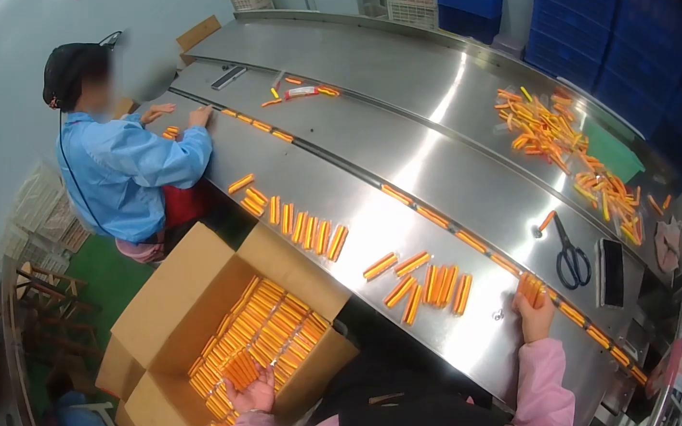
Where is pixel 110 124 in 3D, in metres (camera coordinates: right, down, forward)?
(-0.600, -0.260, 0.586)

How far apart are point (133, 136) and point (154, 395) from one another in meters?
0.69

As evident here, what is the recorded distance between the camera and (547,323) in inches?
17.00

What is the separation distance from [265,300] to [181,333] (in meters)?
0.26

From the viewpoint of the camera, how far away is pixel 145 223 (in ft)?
2.51

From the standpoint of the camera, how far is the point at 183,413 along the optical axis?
20.90 inches

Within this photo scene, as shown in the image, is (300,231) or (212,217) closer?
(300,231)

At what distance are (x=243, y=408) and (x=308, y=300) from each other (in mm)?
284

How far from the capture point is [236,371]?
19.76 inches

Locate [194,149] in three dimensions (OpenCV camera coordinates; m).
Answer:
(-0.404, -0.187, 0.746)

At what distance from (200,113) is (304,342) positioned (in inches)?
33.73

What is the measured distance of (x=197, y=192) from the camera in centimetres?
99.6

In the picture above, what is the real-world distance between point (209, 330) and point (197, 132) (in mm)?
633

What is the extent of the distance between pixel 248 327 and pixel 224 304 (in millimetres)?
98

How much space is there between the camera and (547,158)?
63.5 centimetres

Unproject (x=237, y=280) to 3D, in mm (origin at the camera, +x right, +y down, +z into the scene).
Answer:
(-299, 193, 803)

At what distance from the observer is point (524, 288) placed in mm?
468

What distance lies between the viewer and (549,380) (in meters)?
0.35

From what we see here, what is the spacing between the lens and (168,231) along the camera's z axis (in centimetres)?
93.3
